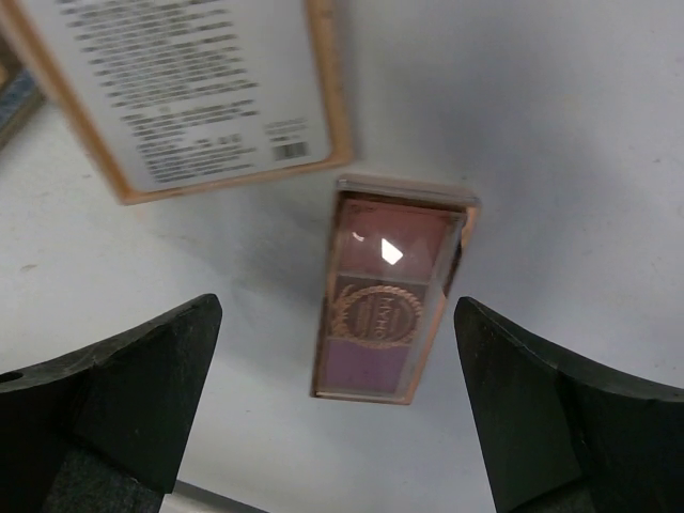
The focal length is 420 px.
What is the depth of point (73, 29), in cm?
9.1
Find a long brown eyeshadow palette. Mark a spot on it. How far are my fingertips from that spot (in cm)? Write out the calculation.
Where the fingertips would meet: at (334, 307), depth ≈ 14.9 cm
Long brown eyeshadow palette: at (400, 237), depth ≈ 14.0 cm
Ahead = object depth − fingertip depth = 14.0 − 14.9 = -0.9 cm
Right of the fingertips ≈ 2.2 cm
Down from the fingertips ≈ -2.4 cm
Total distance = √(ahead² + right² + down²) = √((-0.9)² + 2.2² + (-2.4)²) = 3.4 cm
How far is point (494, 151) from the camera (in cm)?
13.1
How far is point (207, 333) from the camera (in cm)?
13.9
